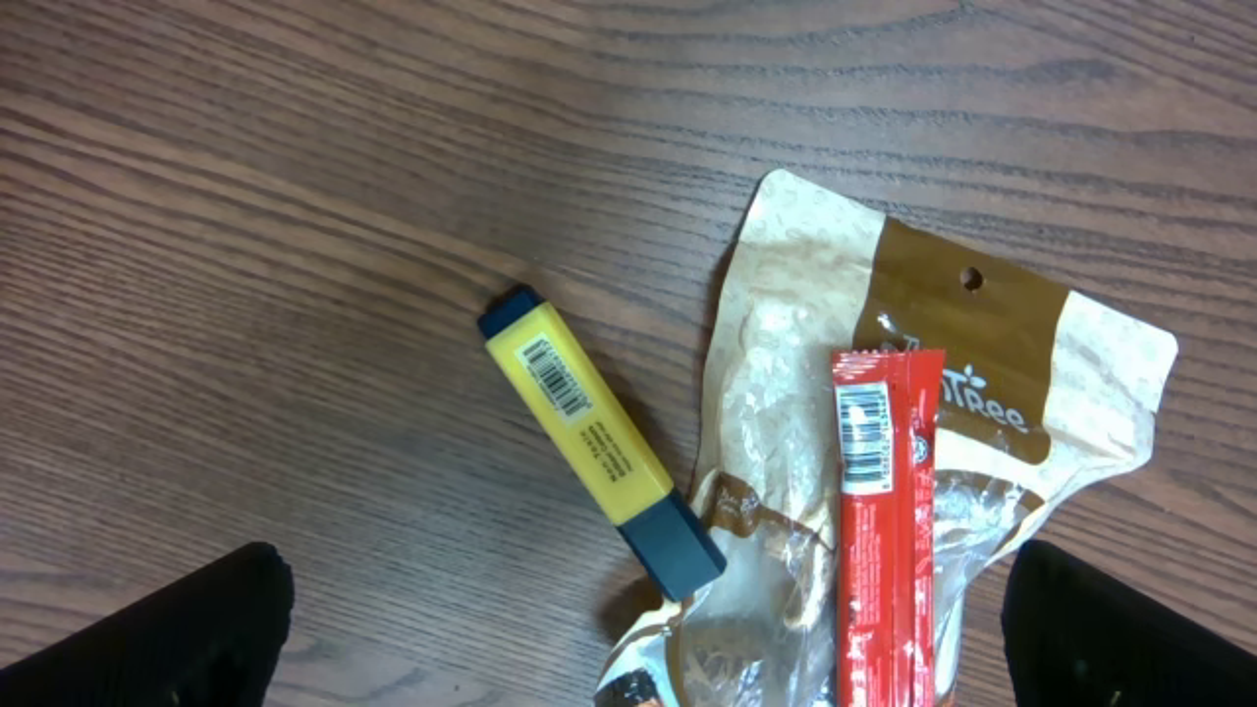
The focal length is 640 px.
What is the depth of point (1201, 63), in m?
0.206
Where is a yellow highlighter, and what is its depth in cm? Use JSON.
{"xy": [535, 350], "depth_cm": 20.4}
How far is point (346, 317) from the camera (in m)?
0.216
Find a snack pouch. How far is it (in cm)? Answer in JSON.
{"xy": [845, 281], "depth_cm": 20.2}
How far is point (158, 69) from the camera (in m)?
0.199
